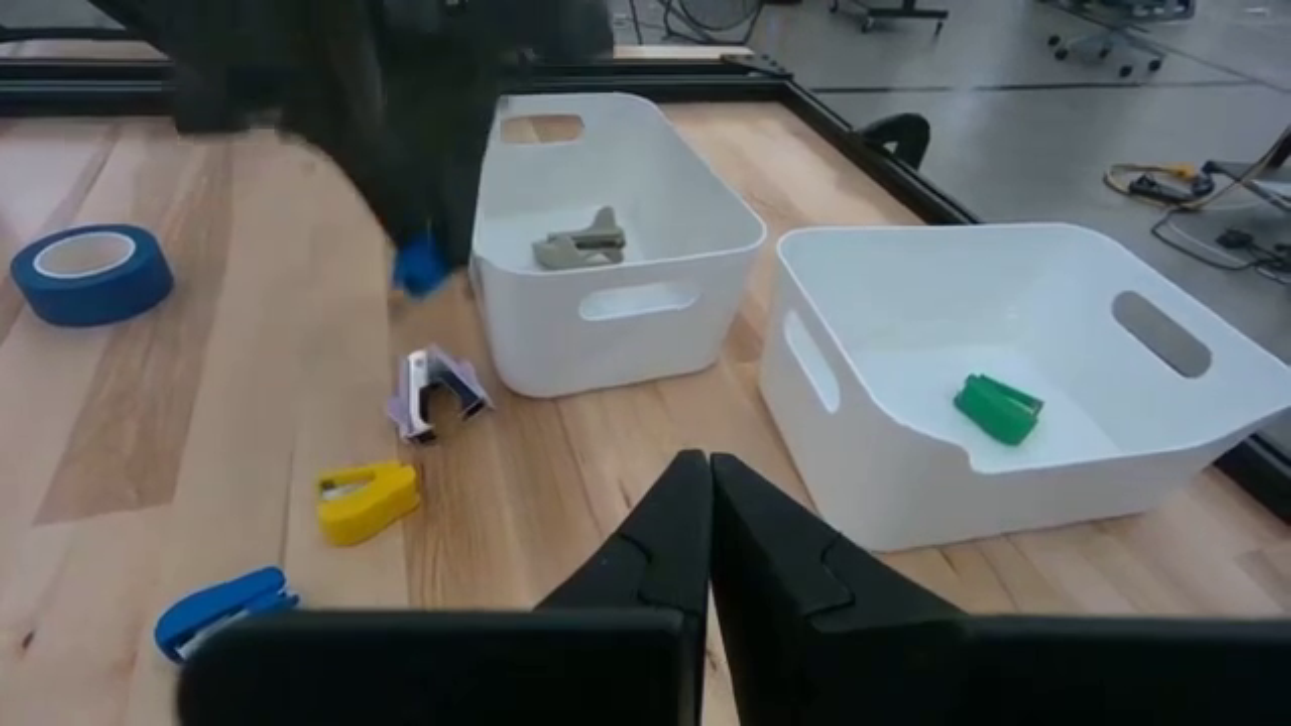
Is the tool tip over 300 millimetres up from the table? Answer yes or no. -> No
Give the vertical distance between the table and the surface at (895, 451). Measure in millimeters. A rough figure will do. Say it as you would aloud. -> Sixty-six millimetres
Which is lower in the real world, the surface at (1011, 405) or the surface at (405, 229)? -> The surface at (1011, 405)
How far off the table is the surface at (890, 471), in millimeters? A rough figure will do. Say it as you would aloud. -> Fifty-four millimetres
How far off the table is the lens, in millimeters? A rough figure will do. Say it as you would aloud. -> Two hundred thirty-seven millimetres
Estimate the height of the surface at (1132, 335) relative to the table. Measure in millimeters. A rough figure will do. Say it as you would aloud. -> Fifty-two millimetres
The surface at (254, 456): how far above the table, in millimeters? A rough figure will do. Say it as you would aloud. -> Zero millimetres
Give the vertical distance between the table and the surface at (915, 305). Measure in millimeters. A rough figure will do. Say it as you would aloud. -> Thirty-five millimetres
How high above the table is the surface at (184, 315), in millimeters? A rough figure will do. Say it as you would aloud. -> Zero millimetres
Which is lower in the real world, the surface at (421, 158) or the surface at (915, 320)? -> The surface at (915, 320)
